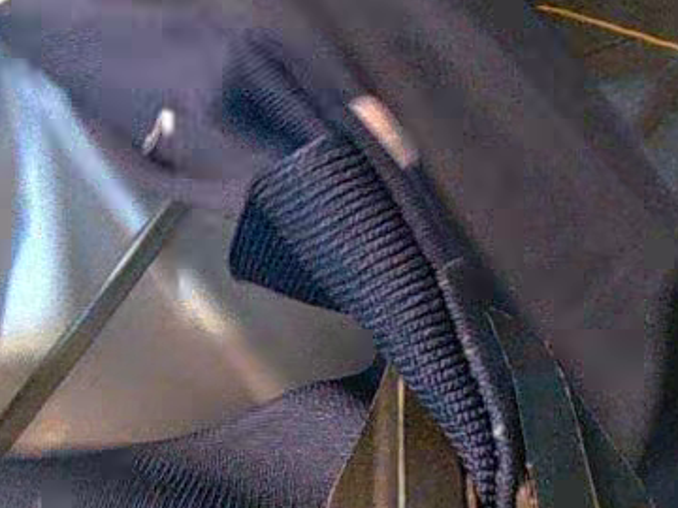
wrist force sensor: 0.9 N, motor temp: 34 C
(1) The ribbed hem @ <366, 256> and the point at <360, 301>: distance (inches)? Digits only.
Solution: 0.2
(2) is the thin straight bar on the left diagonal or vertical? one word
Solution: Diagonal
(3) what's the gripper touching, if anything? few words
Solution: Dark ribbed fabric
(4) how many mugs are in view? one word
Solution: Zero
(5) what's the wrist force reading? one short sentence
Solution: The wrist force sensor reads 0.9 N.
